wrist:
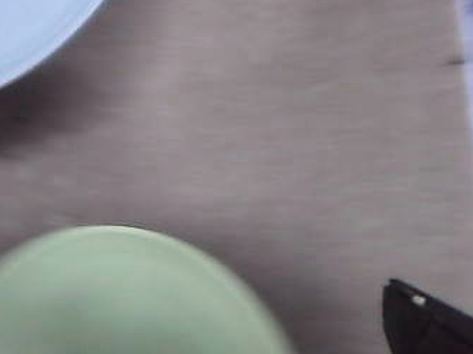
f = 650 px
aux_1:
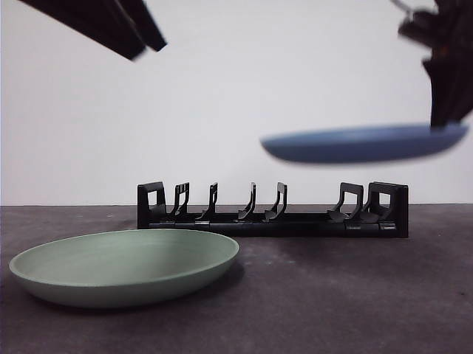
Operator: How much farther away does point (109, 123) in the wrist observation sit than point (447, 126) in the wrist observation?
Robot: 5.3 cm
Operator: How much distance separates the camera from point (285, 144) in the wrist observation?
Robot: 32.9 cm
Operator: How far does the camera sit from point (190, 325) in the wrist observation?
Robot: 30.9 cm
